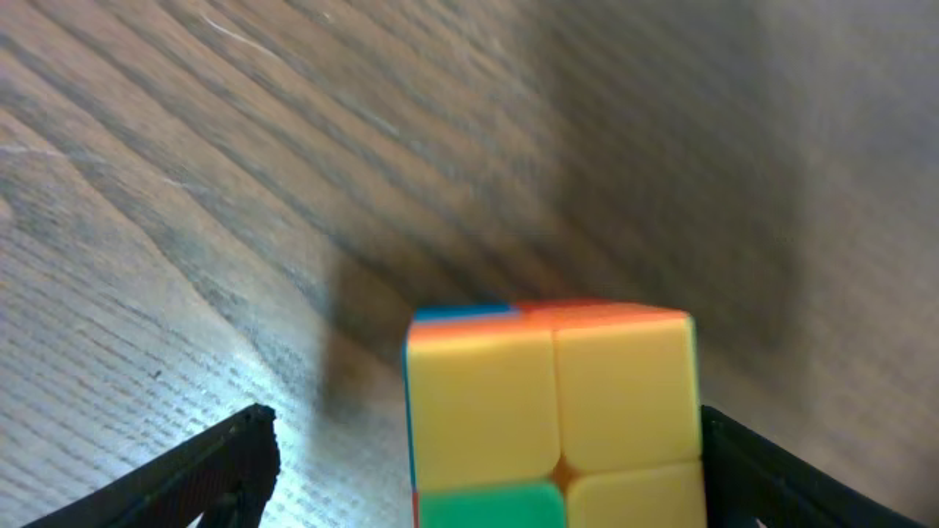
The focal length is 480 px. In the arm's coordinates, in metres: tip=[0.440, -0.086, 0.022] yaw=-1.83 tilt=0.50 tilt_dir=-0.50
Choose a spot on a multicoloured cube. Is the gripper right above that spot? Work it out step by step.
Multicoloured cube: pixel (552, 386)
Spot straight below the gripper: (468, 433)
Gap right in the picture ~ 0.011 m
Gap up in the picture ~ 0.013 m
Picture right, in the arm's axes = (cos(yaw), sin(yaw)) = (cos(-1.83), sin(-1.83)) = (-0.256, -0.967)
Picture up, in the arm's axes = (-sin(yaw), cos(yaw)) = (0.967, -0.256)
Move = gap right * picture right + gap up * picture up = 0.011 * (-0.256, -0.967) + 0.013 * (0.967, -0.256) = (0.010, -0.014) m
Target = tip + move = (0.440, -0.086) + (0.010, -0.014) = (0.450, -0.100) m
Length of the move = sqrt(0.010**2 + (-0.014)**2) = 0.017 m
Lined up (within 0.02 m)? 0.017 < 0.02, so yes
